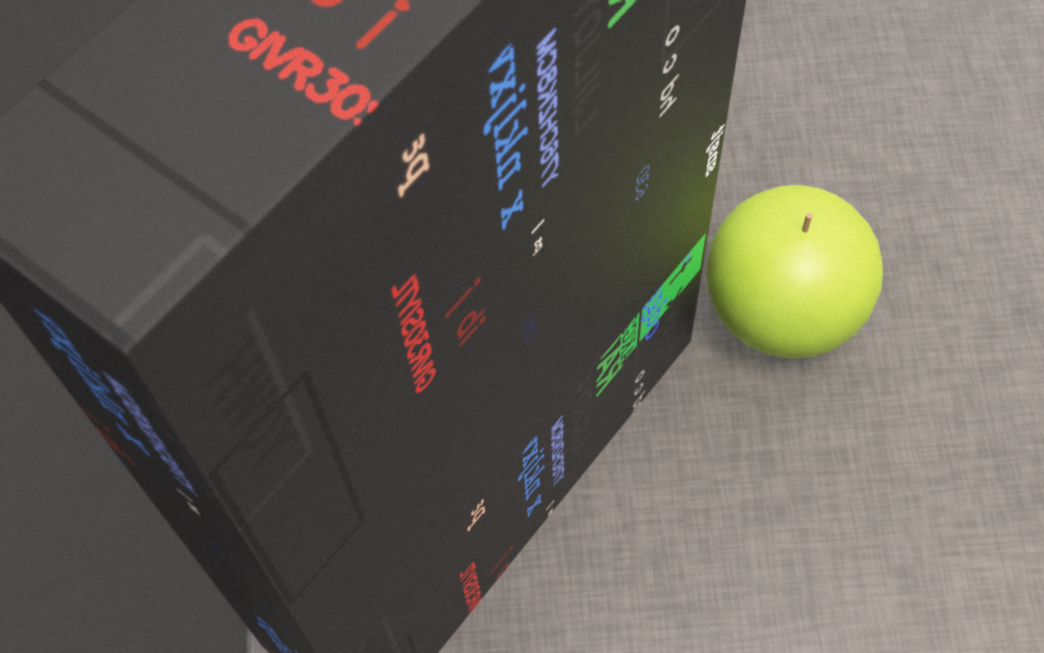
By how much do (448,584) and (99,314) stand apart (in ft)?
0.83

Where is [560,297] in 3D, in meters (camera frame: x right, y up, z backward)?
(0.011, 0.008, -0.387)

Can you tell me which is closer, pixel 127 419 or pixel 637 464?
pixel 127 419

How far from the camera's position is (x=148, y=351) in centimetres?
22.7

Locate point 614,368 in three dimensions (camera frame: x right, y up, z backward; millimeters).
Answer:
(32, -14, -479)

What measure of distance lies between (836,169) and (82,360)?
0.40 metres

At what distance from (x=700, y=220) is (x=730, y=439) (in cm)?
10.8

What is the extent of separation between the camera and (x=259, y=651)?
0.50 m

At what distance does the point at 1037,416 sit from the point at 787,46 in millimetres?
199

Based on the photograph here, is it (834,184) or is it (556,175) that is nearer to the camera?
(556,175)

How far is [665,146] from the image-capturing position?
0.39 meters

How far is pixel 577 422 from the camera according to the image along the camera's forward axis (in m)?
0.48

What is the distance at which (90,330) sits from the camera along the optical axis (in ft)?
0.75

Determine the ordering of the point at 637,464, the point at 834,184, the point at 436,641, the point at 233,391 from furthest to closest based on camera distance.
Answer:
the point at 834,184, the point at 637,464, the point at 436,641, the point at 233,391

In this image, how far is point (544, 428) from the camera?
17.66 inches

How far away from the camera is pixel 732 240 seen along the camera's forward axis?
51.6 centimetres

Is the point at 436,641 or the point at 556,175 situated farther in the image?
the point at 436,641

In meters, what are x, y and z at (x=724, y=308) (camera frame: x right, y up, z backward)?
(0.076, 0.007, -0.522)

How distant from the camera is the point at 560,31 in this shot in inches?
11.36

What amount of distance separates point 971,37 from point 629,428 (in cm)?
24.6

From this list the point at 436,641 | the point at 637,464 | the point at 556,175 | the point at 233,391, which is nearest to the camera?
the point at 233,391

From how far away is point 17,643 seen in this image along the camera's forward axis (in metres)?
1.22

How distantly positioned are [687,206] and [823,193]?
10.1cm
